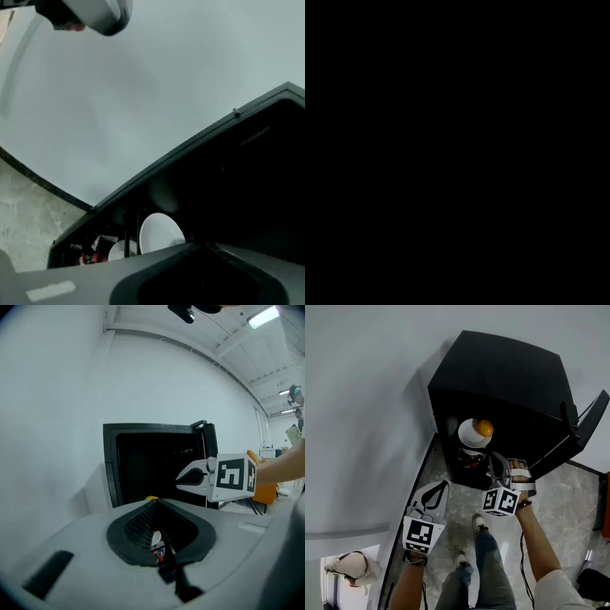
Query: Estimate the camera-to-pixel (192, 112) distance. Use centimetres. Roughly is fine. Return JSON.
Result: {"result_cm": 48}
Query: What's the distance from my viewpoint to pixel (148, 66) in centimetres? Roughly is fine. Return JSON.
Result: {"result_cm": 41}
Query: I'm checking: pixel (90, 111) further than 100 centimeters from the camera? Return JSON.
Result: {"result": false}
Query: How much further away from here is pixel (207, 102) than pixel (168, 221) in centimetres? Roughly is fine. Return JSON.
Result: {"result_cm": 12}
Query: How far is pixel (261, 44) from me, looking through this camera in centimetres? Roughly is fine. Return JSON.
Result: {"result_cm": 31}
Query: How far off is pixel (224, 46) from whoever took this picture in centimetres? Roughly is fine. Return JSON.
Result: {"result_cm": 34}
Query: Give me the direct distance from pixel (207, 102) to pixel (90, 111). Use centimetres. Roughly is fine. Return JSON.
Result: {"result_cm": 39}
